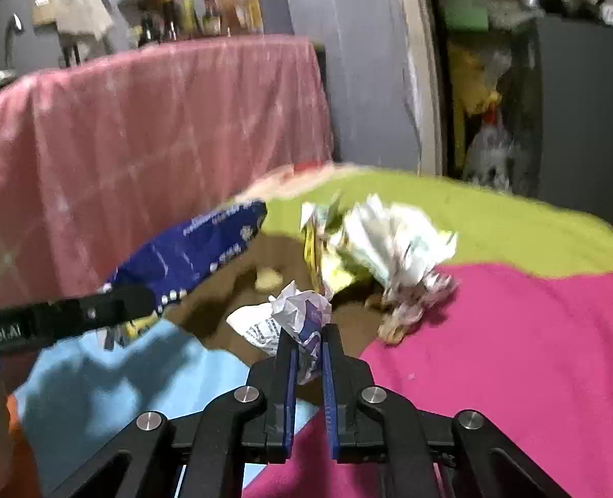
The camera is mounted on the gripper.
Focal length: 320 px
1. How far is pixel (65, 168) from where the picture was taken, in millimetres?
248 mm
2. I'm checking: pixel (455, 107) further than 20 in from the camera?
Yes
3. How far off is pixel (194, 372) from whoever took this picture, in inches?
6.9 in
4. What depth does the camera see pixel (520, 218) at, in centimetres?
24.6 cm
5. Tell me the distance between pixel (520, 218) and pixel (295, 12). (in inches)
28.7 in
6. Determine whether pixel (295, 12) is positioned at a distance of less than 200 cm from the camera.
Yes
